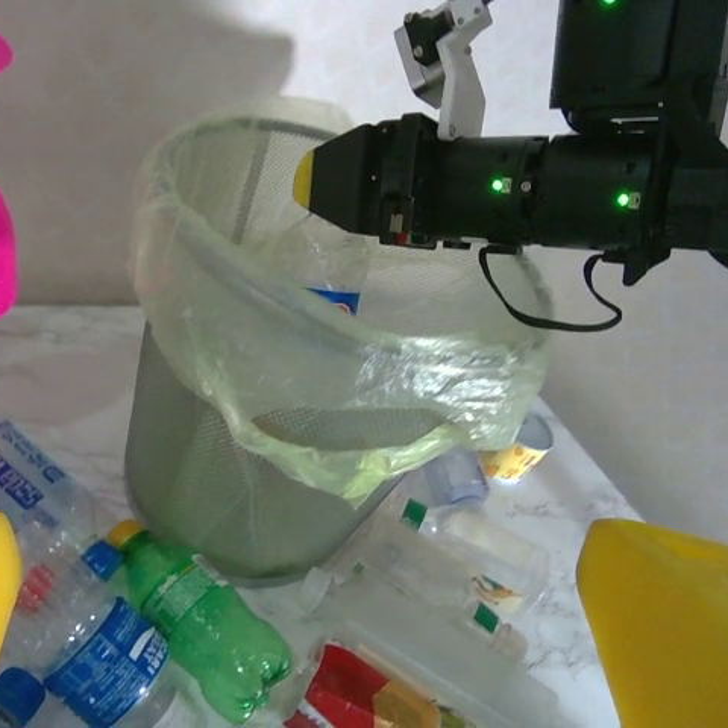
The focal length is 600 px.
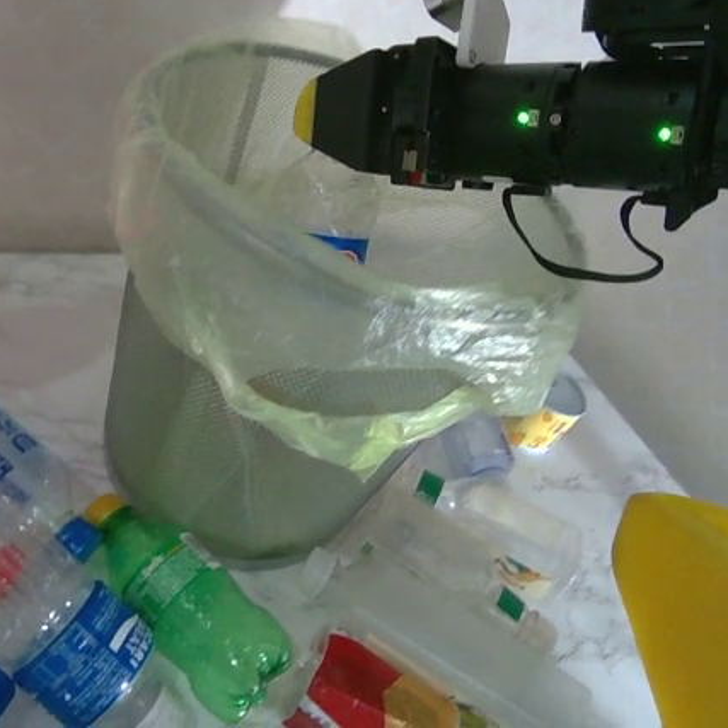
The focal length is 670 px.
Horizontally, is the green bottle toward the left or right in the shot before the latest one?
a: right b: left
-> b
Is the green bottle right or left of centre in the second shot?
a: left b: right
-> a
